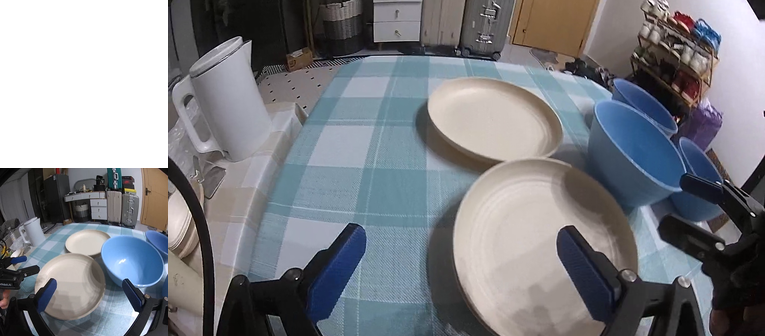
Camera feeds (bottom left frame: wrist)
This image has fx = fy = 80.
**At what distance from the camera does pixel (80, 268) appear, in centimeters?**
26.9cm.

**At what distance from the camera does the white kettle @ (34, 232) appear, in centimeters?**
59.0cm.

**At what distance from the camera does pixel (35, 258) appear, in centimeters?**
37.0cm.

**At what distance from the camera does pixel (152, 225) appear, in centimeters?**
170.3cm.

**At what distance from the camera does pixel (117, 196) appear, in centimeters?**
130.2cm.

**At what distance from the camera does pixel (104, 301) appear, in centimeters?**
18.1cm.

